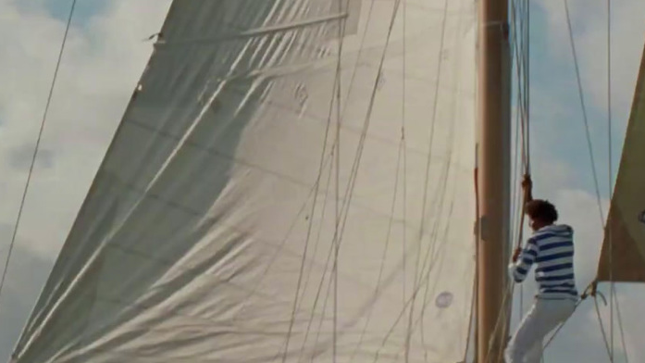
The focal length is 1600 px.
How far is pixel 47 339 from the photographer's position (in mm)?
12030

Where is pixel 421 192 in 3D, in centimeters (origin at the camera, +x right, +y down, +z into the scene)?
(69, 8, 1119)

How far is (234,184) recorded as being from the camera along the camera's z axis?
11.9 metres

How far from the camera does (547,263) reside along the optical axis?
31.4 feet

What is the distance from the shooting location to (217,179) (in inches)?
473

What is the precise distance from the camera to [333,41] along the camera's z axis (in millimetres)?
11979

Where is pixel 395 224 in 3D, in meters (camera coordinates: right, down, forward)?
(0.51, 0.30, 11.25)

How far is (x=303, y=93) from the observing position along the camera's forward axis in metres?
12.0

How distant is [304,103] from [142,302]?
73.5 inches

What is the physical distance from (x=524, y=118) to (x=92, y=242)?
346cm

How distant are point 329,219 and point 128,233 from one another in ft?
5.26

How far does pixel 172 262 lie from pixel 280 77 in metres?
1.59

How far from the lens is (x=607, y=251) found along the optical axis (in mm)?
10201

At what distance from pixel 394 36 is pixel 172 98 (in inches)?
72.9

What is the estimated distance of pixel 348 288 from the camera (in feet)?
37.0

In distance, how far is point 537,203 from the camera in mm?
9636

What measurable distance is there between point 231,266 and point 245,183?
642 mm

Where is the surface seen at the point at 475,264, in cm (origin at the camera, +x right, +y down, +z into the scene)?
(102, 56, 1072)
